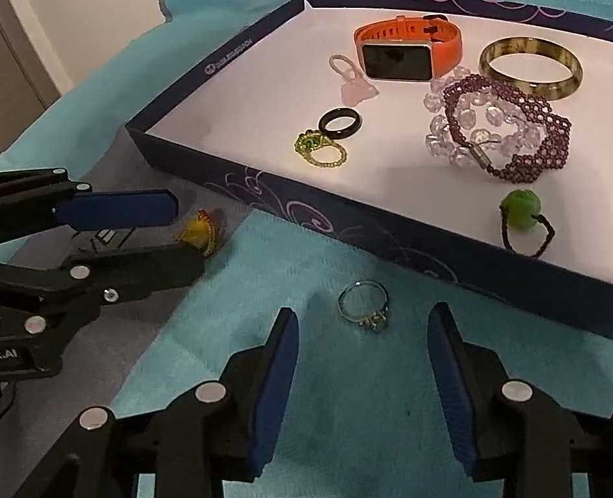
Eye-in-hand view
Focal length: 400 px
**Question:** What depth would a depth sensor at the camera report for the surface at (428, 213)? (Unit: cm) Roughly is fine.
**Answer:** 15 cm

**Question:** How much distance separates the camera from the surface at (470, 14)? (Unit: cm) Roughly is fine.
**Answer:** 21 cm

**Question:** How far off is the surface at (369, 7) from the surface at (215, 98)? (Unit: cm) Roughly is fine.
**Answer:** 13 cm

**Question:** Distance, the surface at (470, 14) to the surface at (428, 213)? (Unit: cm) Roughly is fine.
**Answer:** 16 cm

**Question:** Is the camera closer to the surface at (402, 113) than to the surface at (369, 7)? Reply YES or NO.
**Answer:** YES

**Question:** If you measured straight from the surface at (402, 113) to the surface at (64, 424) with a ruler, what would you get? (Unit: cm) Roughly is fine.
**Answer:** 23 cm

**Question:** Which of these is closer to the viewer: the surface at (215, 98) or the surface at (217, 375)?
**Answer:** The surface at (217, 375)

